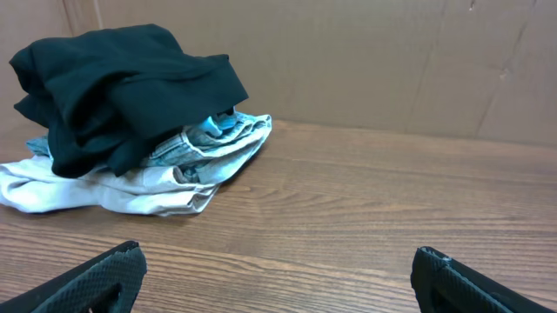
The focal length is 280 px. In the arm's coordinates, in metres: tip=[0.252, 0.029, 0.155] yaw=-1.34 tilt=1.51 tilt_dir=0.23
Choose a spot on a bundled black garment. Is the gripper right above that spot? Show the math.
Bundled black garment: pixel (122, 83)
Going straight down, the gripper lands: below the picture
Gap right in the picture ≈ -0.152 m
Gap up in the picture ≈ 0.204 m
Picture right, in the arm's axes = (cos(yaw), sin(yaw)) = (cos(-1.34), sin(-1.34)) = (0.229, -0.973)
Picture up, in the arm's axes = (-sin(yaw), cos(yaw)) = (0.973, 0.229)
Move = gap right × picture right + gap up × picture up = -0.152 × (0.229, -0.973) + 0.204 × (0.973, 0.229) = (0.164, 0.195) m
New position = tip + move = (0.252, 0.029) + (0.164, 0.195) = (0.416, 0.224) m
Distance to move = √(0.164² + 0.195²) = 0.255 m
Lined up (within 0.02 m)? 0.255 ≥ 0.02, so no
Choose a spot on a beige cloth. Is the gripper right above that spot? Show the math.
Beige cloth: pixel (104, 188)
Going straight down, the gripper lands: below the picture
Gap right in the picture ≈ -0.202 m
Gap up in the picture ≈ 0.206 m
Picture right, in the arm's axes = (cos(yaw), sin(yaw)) = (cos(-1.34), sin(-1.34)) = (0.229, -0.973)
Picture up, in the arm's axes = (-sin(yaw), cos(yaw)) = (0.973, 0.229)
Move = gap right × picture right + gap up × picture up = -0.202 × (0.229, -0.973) + 0.206 × (0.973, 0.229) = (0.154, 0.244) m
New position = tip + move = (0.252, 0.029) + (0.154, 0.244) = (0.406, 0.273) m
Distance to move = √(0.154² + 0.244²) = 0.289 m
Lined up (within 0.02 m)? 0.289 ≥ 0.02, so no
